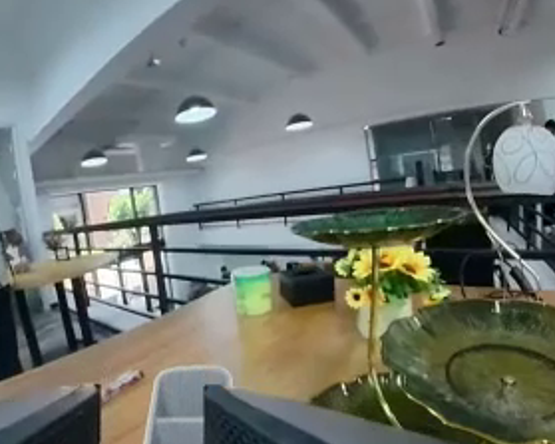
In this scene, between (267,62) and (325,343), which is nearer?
(325,343)

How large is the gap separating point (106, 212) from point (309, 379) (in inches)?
227.10

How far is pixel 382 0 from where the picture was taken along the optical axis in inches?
160.99

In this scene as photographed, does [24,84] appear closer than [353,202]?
No

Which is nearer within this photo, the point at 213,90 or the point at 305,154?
the point at 213,90

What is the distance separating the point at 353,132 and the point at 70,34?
496.2 centimetres

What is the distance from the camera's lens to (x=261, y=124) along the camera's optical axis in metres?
6.383

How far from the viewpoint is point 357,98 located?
576.0 centimetres

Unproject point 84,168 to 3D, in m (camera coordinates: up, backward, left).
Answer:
(1.098, -4.803, 3.504)

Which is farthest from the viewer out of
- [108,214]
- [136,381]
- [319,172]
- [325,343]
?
[319,172]

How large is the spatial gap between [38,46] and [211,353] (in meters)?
3.645

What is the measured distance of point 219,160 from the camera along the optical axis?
21.883ft

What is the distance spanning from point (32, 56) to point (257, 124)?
455.5 centimetres

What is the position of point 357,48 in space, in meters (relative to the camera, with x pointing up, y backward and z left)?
(3.035, -5.417, -1.600)

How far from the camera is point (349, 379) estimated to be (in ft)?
1.535

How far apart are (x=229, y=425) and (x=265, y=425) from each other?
0.015 m

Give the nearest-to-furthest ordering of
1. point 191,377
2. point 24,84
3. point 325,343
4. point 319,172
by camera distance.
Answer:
point 191,377, point 325,343, point 24,84, point 319,172

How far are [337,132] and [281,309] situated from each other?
5654 millimetres

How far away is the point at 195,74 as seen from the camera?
494.9cm

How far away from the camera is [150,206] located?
599.2 cm

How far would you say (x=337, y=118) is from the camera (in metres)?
5.948

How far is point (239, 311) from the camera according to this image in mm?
745

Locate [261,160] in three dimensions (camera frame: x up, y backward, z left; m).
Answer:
(1.291, -6.494, 0.297)
